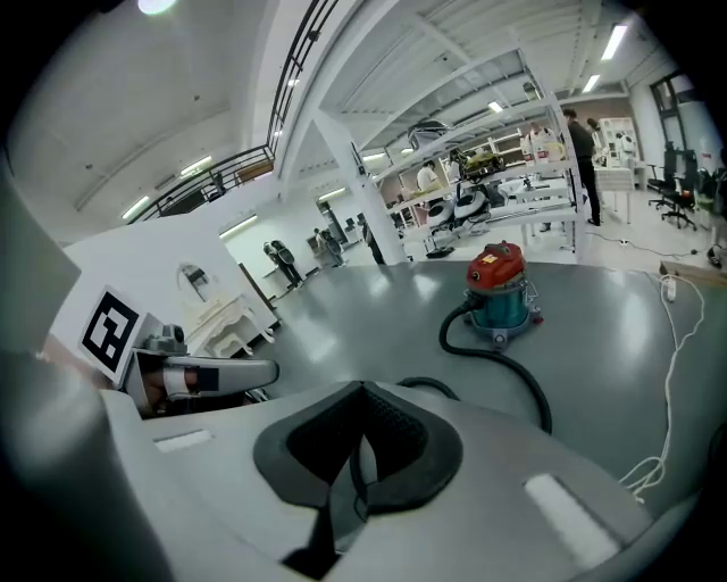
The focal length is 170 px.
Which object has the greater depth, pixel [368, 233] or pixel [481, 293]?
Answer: pixel [368, 233]
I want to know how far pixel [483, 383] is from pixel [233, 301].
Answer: 8 ft
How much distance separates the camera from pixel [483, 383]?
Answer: 2 ft
